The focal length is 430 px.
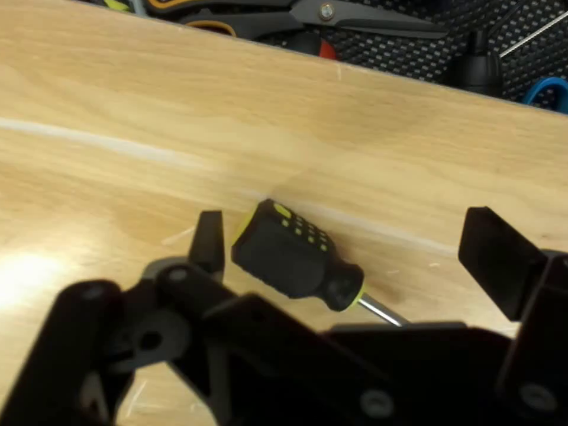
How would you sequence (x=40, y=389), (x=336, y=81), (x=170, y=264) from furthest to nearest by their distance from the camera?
(x=336, y=81), (x=170, y=264), (x=40, y=389)

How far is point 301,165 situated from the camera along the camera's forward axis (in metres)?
0.206

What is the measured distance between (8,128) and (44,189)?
0.033 meters

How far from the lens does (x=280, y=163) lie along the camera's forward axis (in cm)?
20.6

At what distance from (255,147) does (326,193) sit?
4.0 centimetres

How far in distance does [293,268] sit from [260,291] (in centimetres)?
3.7

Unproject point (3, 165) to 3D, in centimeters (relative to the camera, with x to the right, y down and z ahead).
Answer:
(-14.1, -2.4, 21.7)

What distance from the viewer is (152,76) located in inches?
7.91

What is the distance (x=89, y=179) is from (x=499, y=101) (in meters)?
0.196

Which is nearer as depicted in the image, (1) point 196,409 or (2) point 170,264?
(2) point 170,264

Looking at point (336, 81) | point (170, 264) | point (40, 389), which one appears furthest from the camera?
point (336, 81)

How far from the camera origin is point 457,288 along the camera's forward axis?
21.6 centimetres

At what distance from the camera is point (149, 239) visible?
22.1 cm

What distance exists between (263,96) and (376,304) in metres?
0.114

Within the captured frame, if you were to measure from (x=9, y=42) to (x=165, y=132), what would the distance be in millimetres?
83

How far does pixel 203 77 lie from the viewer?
0.199 metres

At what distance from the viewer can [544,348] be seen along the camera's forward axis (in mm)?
78

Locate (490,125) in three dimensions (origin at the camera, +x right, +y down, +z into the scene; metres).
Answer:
(0.092, -0.039, 0.195)

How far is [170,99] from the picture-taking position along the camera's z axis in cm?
20.3

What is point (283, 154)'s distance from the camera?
0.205m

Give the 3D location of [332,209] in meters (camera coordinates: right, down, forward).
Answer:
(0.024, -0.002, 0.210)

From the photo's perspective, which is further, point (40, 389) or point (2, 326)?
point (2, 326)
